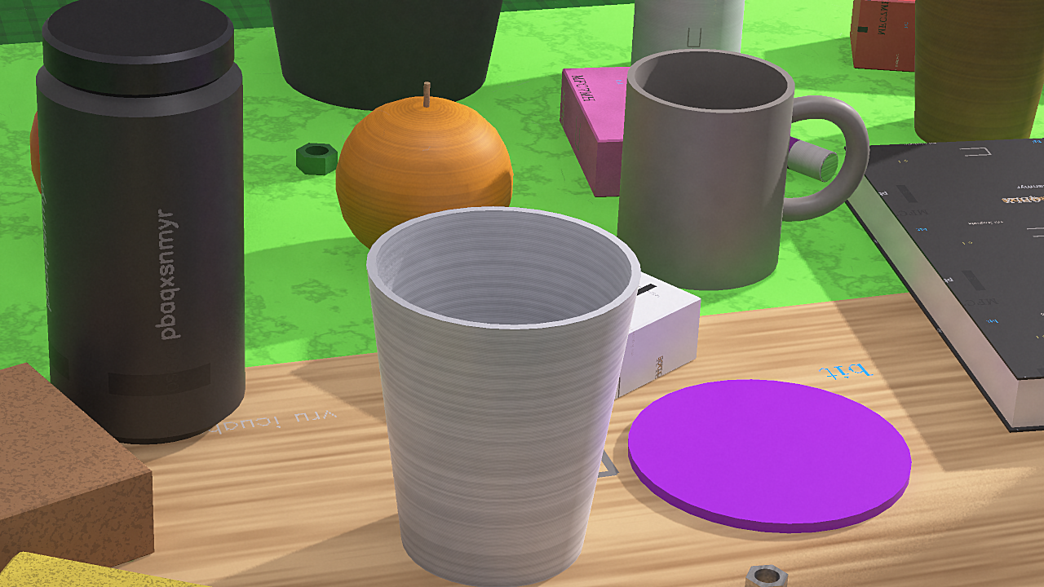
> In this image, which is closer: the jar seen at (143, 214) or the mug seen at (719, 165)?
1. the mug
2. the jar
2. the jar
> At what distance from the camera does the nut seen at (316, 159) appear?
1. 72.4 cm
2. 114.1 cm
2. 114.1 cm
> If you measured from the camera, would the surface at (781, 136) or the surface at (199, 82) be closer?
1. the surface at (199, 82)
2. the surface at (781, 136)
1. the surface at (199, 82)
> Depth of the cup seen at (498, 390) from the viewer?
1. 81.0 cm
2. 40.2 cm
1. 81.0 cm
> dist the cup seen at (498, 390) to the mug seen at (719, 165)?
1. 25.3 cm
2. 12.3 cm
1. 25.3 cm
> Using depth, how far is the jar seen at (143, 214) from the surface at (199, 82)?
1. 1.8 cm
2. 5.0 cm
3. 1.1 cm
4. 3.0 cm
2. 5.0 cm
> Estimate the distance between the camera and the surface at (48, 440).
1. 45.2 cm
2. 86.4 cm
2. 86.4 cm
